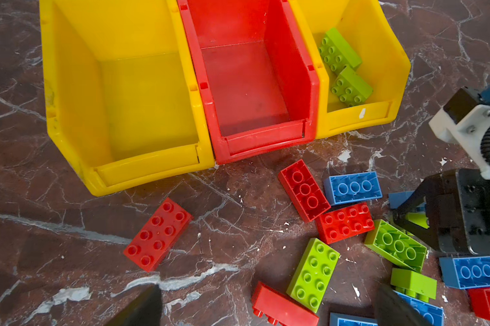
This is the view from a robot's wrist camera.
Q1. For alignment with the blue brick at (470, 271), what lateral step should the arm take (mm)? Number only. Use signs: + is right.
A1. 247

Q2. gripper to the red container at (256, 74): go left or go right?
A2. left

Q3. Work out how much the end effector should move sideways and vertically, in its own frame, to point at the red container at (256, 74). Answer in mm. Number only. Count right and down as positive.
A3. [-11, -69]

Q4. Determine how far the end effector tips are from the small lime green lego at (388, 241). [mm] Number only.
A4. 222

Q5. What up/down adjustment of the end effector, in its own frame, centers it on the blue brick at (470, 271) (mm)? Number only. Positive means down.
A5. 127

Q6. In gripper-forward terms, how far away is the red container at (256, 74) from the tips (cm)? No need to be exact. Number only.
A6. 27

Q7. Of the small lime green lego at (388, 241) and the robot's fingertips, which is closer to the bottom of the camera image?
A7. the robot's fingertips

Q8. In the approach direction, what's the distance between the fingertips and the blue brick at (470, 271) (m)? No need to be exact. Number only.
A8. 0.12

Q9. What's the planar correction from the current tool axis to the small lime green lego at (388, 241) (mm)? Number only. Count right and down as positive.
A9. [147, 95]

